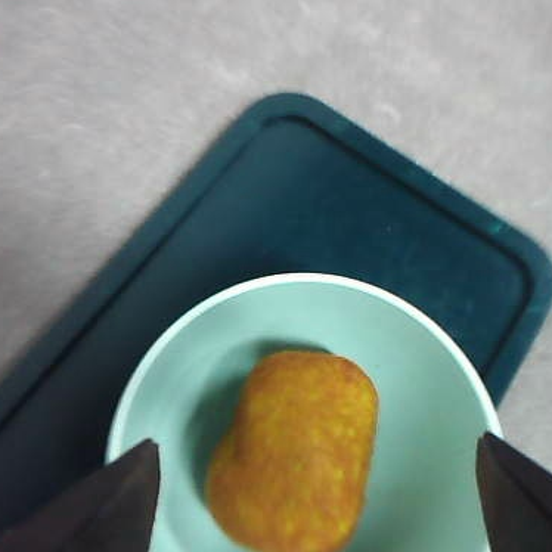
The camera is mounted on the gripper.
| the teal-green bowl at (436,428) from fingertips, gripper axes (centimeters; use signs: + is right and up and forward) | 4, -6, 10 |
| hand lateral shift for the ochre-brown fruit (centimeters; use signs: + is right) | -1 |
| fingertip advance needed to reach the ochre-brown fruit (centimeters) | 7 |
